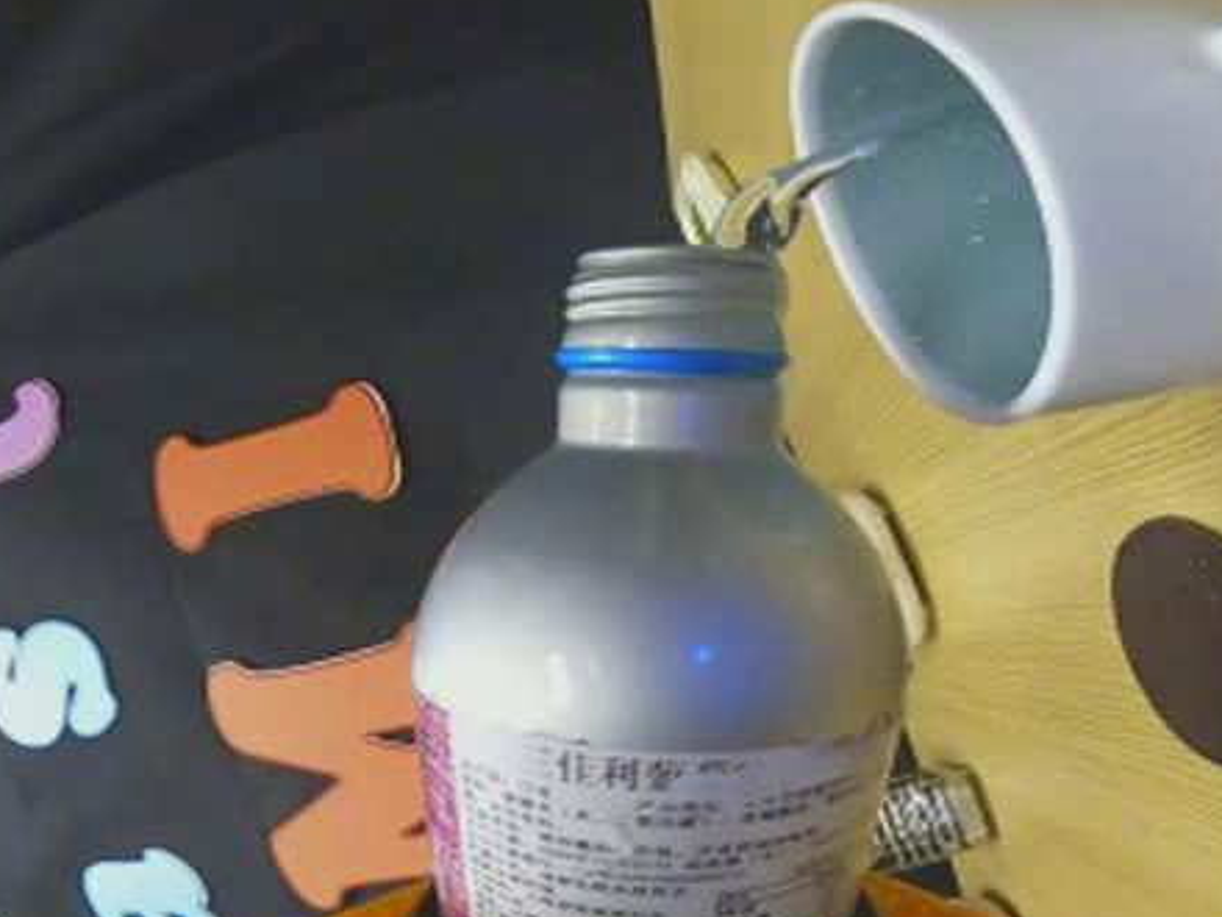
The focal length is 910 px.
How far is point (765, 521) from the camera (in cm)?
9.8
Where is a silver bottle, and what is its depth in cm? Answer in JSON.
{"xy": [656, 626], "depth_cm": 9.1}
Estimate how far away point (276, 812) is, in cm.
88.8
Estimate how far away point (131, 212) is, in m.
0.818
